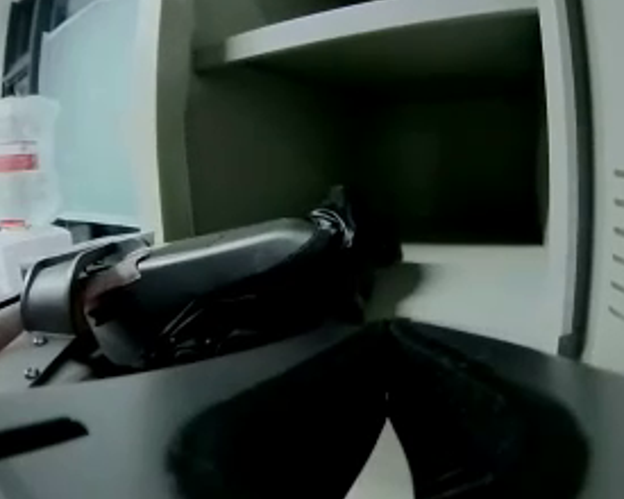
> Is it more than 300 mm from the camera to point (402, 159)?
yes
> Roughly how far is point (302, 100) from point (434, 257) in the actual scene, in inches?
9.3 in
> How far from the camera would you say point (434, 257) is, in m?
0.357 m
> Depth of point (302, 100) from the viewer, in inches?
15.1 in
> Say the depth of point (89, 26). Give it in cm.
165.7 cm
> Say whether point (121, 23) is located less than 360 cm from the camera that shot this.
yes
